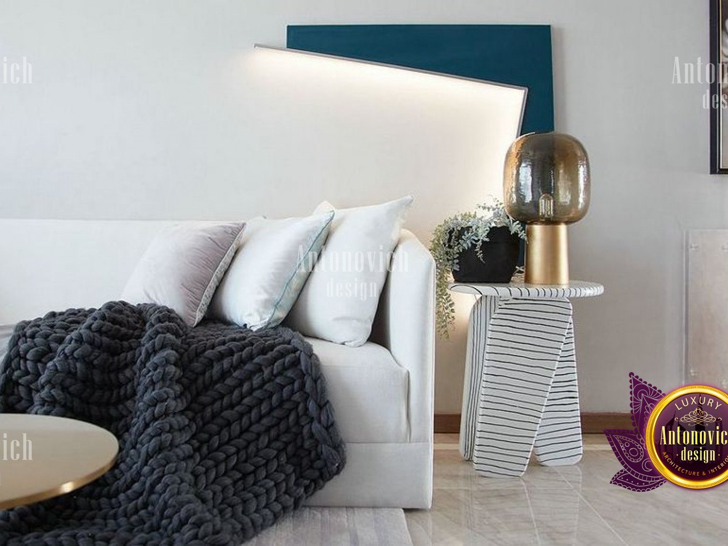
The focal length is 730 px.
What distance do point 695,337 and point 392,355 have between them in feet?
4.52

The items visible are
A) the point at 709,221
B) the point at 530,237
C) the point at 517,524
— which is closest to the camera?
the point at 517,524

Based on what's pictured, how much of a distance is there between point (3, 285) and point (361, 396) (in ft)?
4.70

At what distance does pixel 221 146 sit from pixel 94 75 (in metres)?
0.55

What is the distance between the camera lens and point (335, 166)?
282 centimetres

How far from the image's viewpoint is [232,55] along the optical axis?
2.78 m

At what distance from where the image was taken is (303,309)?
2167 mm

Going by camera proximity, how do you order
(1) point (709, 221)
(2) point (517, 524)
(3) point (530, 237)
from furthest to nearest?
(1) point (709, 221)
(3) point (530, 237)
(2) point (517, 524)

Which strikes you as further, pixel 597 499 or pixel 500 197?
pixel 500 197

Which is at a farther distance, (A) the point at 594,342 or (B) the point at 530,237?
(A) the point at 594,342

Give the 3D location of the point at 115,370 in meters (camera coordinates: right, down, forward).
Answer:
(-0.61, 0.24, 1.78)

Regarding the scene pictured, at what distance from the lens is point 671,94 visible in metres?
2.84

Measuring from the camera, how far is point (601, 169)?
9.31 feet

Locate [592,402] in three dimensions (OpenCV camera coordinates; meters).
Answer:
(0.89, 0.50, 2.86)

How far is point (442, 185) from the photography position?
9.28 ft

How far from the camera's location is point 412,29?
2761 mm

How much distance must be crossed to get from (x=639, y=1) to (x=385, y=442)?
201 cm

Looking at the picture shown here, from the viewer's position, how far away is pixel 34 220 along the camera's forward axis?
2.64m

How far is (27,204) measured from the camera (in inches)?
110

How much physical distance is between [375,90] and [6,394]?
67.4 inches

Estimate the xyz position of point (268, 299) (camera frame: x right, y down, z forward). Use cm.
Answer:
(-27, 8, 209)

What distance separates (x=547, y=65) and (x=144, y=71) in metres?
1.53

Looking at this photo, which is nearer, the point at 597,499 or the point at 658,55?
the point at 597,499
